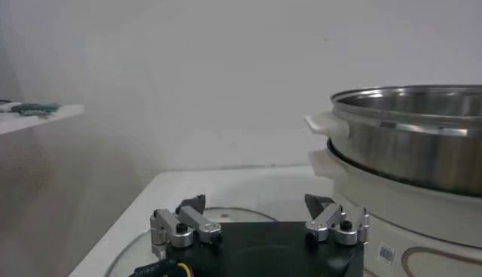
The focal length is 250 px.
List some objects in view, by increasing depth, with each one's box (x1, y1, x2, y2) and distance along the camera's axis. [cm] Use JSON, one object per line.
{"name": "stainless steel steamer pot", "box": [306, 85, 482, 196], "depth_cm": 23.3}
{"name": "white electric cooker", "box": [310, 149, 482, 277], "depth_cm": 26.4}
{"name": "white wall shelf", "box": [0, 105, 84, 135], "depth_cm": 40.3}

